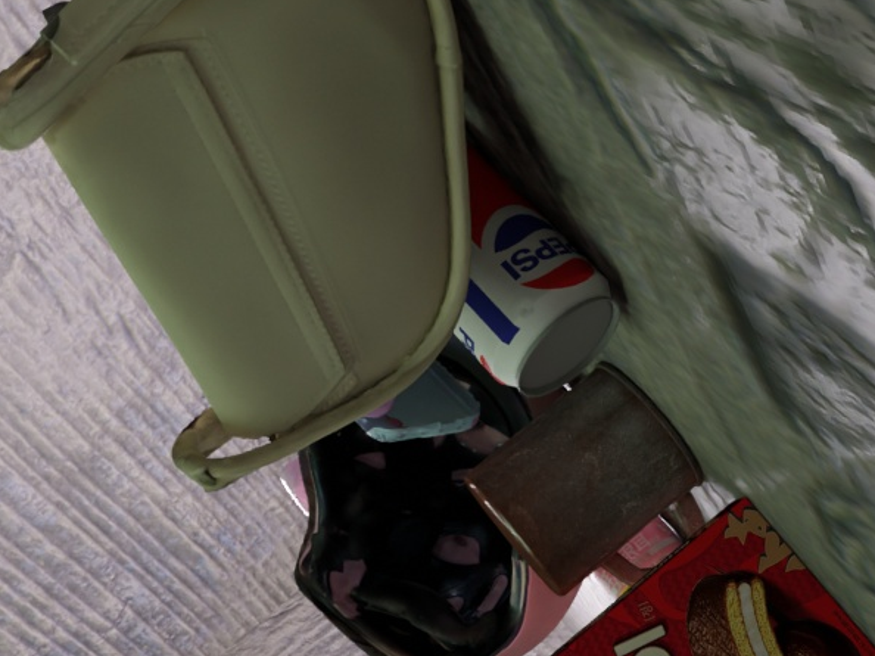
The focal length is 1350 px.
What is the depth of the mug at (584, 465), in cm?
76.4
